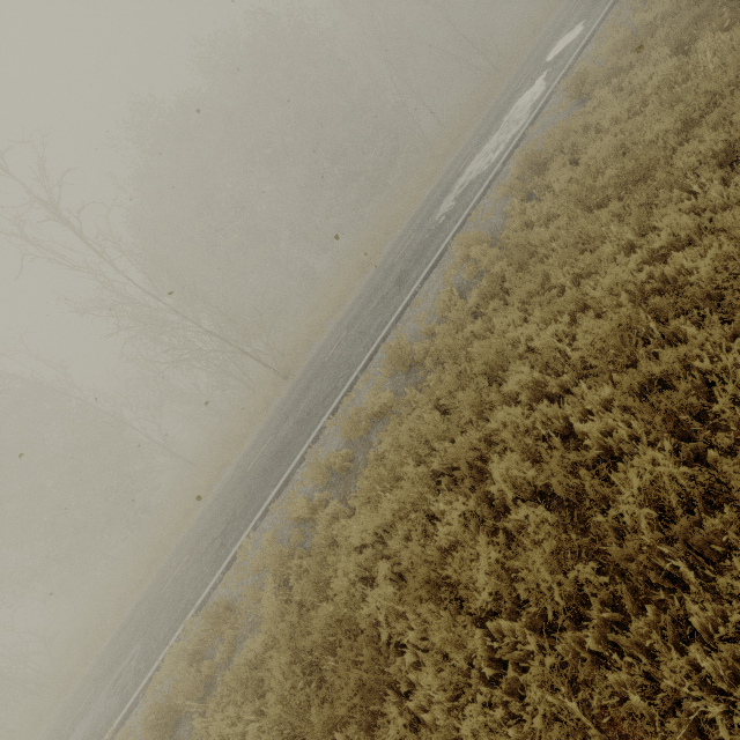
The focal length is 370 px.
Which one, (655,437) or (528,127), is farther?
(528,127)

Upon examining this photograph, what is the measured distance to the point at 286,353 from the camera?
2405cm

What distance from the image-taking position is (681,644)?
2721 mm

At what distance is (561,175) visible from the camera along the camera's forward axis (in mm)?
7965

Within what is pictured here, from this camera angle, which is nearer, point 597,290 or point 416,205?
point 597,290

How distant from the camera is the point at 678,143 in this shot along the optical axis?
19.2 feet

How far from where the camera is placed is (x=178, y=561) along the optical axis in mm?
13727

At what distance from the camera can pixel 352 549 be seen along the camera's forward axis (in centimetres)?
601

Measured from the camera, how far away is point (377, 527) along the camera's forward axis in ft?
19.6

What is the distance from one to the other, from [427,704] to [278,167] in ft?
104

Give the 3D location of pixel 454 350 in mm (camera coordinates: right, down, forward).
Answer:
(1627, -365, 7082)

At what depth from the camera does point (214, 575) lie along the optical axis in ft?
33.5

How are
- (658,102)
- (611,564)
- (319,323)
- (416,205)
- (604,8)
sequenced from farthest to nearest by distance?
(319,323) > (416,205) > (604,8) > (658,102) > (611,564)

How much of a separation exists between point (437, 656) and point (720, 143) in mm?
7178

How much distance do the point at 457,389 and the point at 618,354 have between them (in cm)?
247

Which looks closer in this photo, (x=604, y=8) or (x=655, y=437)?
(x=655, y=437)

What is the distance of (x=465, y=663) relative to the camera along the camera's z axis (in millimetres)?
3678

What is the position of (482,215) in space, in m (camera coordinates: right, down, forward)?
(3.37, -4.62, 11.06)

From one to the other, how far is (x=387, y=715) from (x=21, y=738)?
23684 millimetres

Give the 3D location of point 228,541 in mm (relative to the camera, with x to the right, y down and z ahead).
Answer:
(-4154, 5036, 10852)

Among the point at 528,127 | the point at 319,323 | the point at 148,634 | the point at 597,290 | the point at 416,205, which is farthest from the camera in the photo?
the point at 319,323
